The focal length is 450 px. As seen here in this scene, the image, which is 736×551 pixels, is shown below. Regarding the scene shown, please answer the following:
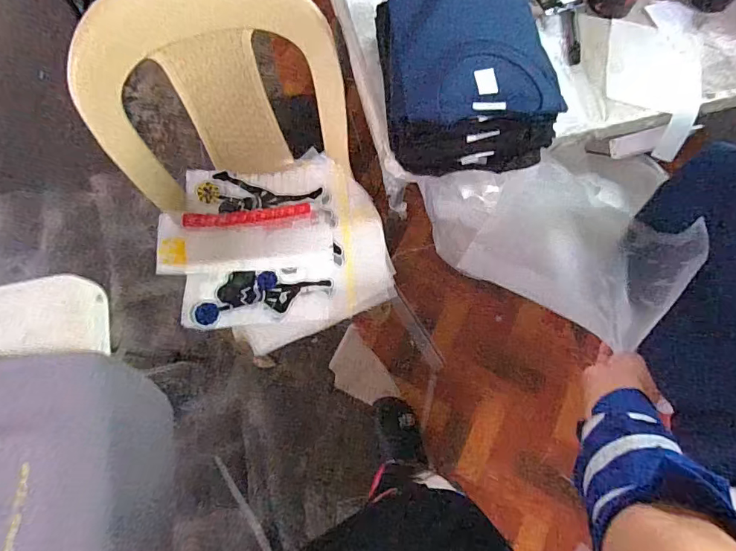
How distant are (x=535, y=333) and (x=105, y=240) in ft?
4.575

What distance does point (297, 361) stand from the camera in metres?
1.397

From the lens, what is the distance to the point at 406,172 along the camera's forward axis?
2.269 ft

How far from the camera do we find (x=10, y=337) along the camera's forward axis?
60.6 centimetres

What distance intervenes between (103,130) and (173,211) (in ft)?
0.717

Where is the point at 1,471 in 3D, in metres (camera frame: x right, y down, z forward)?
(-0.428, 0.227, 0.572)

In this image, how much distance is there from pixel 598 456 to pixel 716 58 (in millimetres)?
781

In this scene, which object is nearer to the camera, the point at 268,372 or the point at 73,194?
the point at 268,372

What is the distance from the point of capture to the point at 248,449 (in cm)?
135.0

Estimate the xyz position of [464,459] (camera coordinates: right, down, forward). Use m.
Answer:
(0.289, 0.538, 1.354)

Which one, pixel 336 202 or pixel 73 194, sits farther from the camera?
pixel 73 194

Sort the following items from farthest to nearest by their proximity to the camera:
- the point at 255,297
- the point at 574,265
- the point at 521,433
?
the point at 521,433 > the point at 255,297 > the point at 574,265

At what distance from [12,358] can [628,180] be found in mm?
1207

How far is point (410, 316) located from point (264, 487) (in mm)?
634

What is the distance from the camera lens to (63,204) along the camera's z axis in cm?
154.1

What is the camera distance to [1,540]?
0.551m

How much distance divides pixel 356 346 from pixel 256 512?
51.9cm

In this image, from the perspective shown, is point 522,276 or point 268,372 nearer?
point 522,276

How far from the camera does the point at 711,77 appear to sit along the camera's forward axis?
2.444ft

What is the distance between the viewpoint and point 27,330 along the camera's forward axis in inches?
24.16

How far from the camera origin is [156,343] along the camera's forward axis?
4.364 ft

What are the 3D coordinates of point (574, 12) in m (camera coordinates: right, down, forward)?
(0.372, -0.475, 0.758)

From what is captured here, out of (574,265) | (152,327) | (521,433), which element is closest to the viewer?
(574,265)
